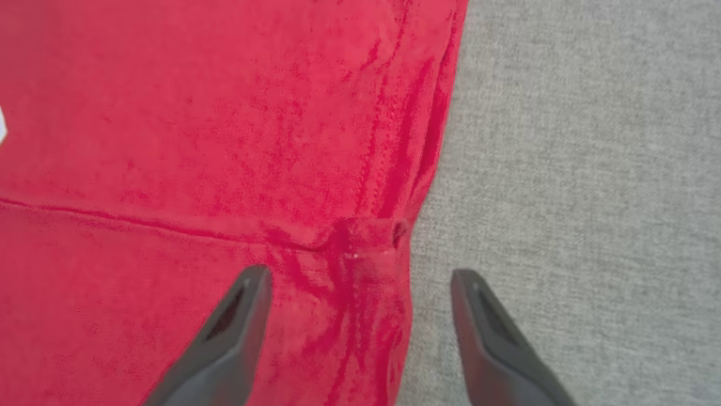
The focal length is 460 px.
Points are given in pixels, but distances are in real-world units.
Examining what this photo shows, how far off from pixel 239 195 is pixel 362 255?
0.043 metres

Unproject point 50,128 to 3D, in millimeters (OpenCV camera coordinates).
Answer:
(-108, -26, 157)

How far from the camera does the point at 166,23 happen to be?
0.177 meters

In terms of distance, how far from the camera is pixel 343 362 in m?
0.118

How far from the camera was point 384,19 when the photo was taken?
0.558 ft

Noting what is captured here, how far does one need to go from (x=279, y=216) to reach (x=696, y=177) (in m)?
0.125

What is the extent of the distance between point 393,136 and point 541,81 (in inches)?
2.21

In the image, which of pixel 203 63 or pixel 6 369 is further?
pixel 203 63

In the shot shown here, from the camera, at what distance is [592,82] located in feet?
0.520

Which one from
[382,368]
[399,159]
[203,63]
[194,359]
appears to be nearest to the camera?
[194,359]

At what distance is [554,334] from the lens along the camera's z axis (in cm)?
12.1

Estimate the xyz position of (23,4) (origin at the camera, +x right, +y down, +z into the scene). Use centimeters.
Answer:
(-14.1, -8.4, 19.1)

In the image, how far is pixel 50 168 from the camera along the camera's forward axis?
14.9 centimetres

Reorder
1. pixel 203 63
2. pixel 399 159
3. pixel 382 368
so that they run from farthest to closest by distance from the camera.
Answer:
1. pixel 203 63
2. pixel 399 159
3. pixel 382 368

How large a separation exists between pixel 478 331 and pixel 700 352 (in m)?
0.074

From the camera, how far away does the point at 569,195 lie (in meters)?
0.139

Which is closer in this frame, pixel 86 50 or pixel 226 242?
pixel 226 242

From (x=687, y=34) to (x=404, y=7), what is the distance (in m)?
0.100

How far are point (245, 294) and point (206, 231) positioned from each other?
0.051m

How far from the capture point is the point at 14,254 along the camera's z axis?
136mm

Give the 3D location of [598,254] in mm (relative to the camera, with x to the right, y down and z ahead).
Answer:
(66, 14, 131)

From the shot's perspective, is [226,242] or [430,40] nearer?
[226,242]

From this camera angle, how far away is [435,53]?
0.157 metres
